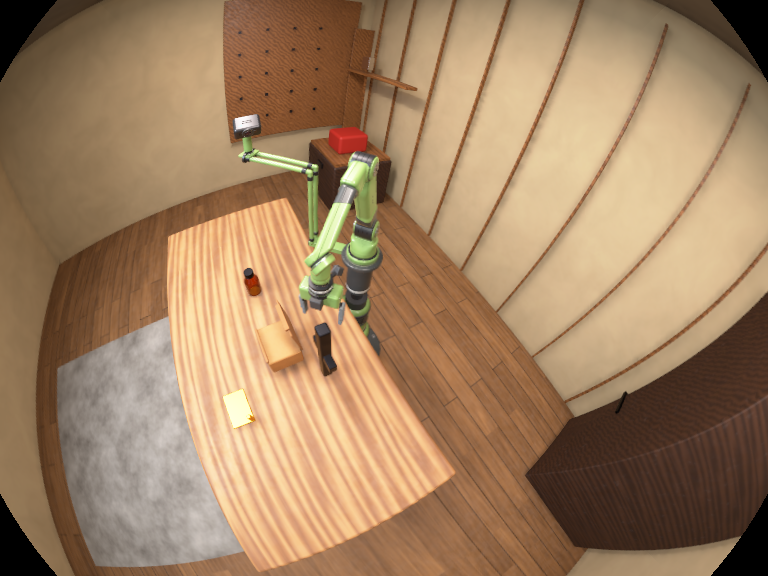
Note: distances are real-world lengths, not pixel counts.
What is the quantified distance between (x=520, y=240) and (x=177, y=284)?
7.160 feet

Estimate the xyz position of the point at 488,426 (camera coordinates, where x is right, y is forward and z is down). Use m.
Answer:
(0.736, 1.572, 0.975)

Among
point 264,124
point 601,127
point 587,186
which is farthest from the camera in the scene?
point 264,124

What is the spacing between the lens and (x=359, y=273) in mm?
1062

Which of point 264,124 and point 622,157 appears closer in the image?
point 622,157

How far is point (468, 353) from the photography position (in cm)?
191.4

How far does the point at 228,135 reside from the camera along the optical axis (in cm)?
224.6

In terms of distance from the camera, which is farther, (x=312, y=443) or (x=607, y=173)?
(x=607, y=173)

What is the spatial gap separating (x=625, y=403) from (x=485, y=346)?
47.66 inches

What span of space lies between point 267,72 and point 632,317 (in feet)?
12.198

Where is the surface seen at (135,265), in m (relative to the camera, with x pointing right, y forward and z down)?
(-2.535, 1.819, -0.229)

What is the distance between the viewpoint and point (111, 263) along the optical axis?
1.754 m

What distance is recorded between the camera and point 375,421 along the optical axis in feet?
2.737

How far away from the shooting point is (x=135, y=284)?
1703mm

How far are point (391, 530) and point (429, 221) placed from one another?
262.5cm

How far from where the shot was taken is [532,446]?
149.0 centimetres

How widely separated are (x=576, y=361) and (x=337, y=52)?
3771 millimetres

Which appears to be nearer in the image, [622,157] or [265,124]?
[622,157]

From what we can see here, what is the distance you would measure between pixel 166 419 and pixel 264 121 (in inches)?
117.18

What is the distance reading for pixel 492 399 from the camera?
170.2cm

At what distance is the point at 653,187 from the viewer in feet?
2.588

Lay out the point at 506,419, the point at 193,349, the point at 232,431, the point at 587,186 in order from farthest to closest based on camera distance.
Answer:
the point at 506,419 > the point at 587,186 > the point at 193,349 > the point at 232,431

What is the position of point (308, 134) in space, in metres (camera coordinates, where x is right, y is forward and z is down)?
(-0.950, 2.823, -1.932)
